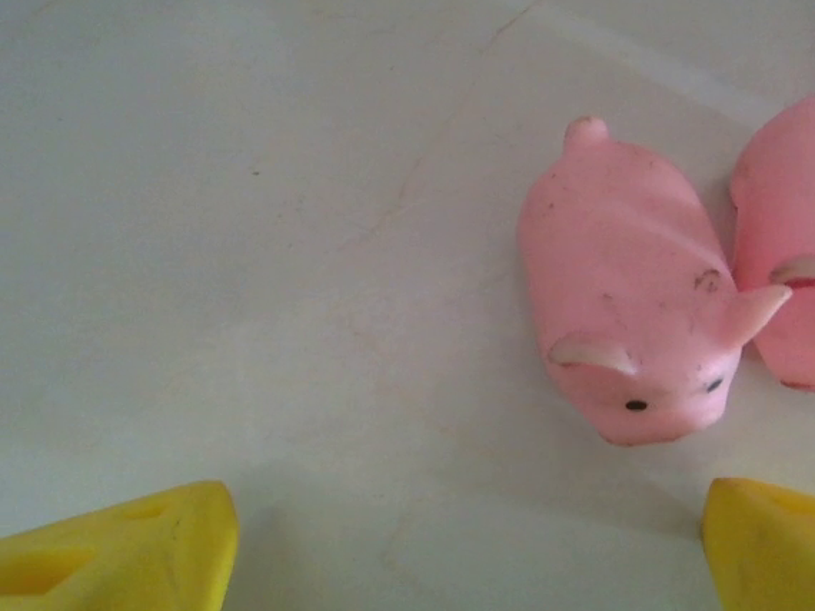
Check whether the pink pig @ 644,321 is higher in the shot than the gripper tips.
Yes.
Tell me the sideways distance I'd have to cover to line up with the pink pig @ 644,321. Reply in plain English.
Maybe 2.4 cm to the right.
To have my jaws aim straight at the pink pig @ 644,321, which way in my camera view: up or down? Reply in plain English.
Up, as the camera sees it.
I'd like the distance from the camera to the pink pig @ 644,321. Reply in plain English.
Roughly 7.6 cm.
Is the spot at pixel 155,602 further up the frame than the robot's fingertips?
No.
